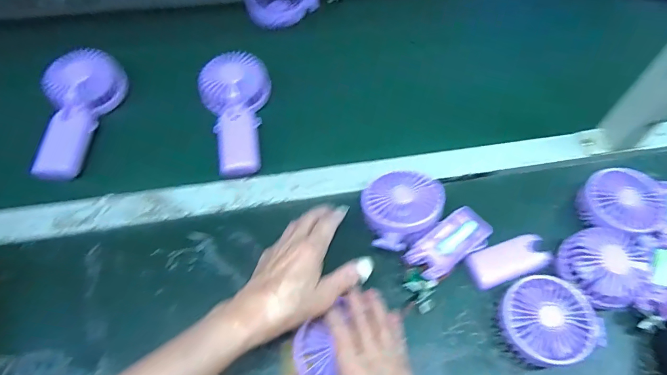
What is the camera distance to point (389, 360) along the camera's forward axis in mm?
328

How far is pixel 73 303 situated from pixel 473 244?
1.427 ft

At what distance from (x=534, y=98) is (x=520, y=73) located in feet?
0.18

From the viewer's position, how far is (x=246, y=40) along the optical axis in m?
0.80

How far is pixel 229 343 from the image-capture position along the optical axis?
0.31m

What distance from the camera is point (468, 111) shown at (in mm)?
811

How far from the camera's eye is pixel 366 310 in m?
0.38

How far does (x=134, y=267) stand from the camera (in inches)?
18.40

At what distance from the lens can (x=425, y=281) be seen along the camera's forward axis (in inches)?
16.59

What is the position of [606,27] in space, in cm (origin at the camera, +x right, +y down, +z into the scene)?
(51.3, -29.9, 71.7)

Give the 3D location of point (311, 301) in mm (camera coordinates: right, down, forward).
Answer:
(-18, 99, 344)

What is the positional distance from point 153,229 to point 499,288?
40.5 cm

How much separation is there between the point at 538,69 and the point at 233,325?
0.72 metres

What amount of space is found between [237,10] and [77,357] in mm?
649

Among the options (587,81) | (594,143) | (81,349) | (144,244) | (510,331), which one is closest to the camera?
(510,331)

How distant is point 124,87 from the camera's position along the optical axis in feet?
1.99

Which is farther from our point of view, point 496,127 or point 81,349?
point 496,127

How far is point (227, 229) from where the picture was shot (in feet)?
1.59

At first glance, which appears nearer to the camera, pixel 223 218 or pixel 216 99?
pixel 223 218

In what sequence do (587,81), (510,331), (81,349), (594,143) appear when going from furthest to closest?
(587,81) > (594,143) > (81,349) > (510,331)

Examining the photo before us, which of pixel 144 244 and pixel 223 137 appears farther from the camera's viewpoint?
pixel 223 137

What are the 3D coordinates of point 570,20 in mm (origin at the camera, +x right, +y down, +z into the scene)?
(457, -320, 743)

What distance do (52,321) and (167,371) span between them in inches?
8.42
